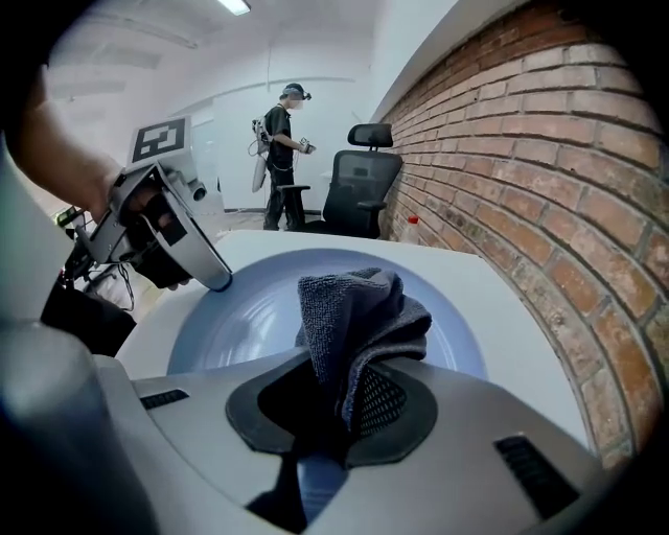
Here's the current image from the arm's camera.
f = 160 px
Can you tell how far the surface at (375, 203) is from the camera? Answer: About 27.3 inches.
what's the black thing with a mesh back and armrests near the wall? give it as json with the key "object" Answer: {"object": "office chair"}
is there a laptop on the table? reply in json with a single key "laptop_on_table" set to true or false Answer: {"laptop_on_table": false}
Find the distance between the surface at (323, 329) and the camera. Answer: About 2.9 inches.
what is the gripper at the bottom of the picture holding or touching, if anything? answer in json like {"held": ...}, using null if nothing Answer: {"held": "dark grey cloth"}
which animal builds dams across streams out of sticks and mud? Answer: the beaver
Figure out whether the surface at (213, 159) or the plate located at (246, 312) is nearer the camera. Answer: The plate located at (246, 312).
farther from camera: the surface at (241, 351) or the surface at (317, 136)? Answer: The surface at (317, 136).
